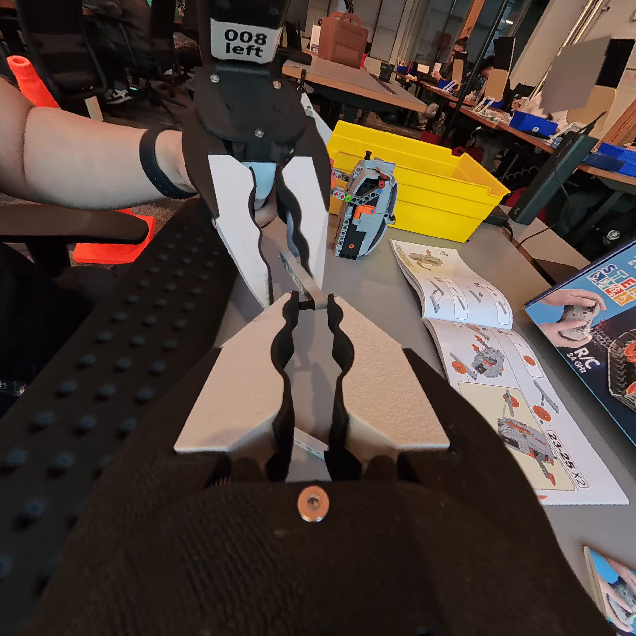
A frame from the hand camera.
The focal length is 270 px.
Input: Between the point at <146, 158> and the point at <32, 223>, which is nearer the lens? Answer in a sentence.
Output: In this photo, of the point at <32, 223> and the point at <146, 158>, the one closer to the camera is the point at <146, 158>.
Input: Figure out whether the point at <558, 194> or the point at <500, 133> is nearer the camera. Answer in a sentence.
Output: Of the point at <558, 194> and the point at <500, 133>, the one nearer the lens is the point at <558, 194>.
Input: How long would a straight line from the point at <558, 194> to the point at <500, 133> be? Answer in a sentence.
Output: The distance from the point at <558, 194> to the point at <500, 133> is 950 mm.
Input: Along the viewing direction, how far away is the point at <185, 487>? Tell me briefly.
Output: The scene depth at the point at <185, 487> is 56 mm.
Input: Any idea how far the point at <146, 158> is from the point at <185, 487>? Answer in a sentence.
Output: The straight-line distance between the point at <146, 158> and the point at <185, 487> is 296 mm.
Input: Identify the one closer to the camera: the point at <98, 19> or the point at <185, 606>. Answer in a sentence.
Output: In the comparison between the point at <98, 19> and the point at <185, 606>, the closer to the camera is the point at <185, 606>.
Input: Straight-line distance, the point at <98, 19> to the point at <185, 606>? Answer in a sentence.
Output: The actual distance between the point at <98, 19> and the point at <185, 606> is close to 3633 mm.
